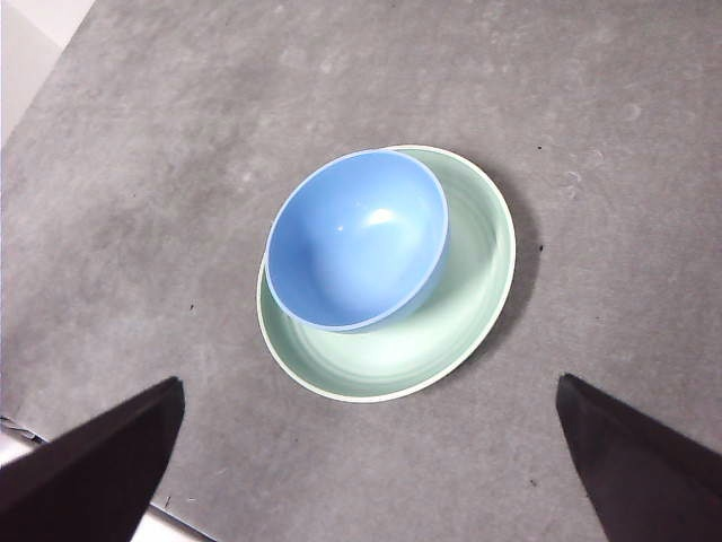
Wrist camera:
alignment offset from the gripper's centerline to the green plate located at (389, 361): Right 0.5 inches, down 4.6 inches.
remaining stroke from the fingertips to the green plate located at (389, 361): 8.0 inches.
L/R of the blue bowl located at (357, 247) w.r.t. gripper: Left.
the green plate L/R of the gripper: Right.
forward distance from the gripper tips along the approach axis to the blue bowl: 10.9 inches.
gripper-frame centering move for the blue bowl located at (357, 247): Left 0.4 inches, down 2.3 inches.
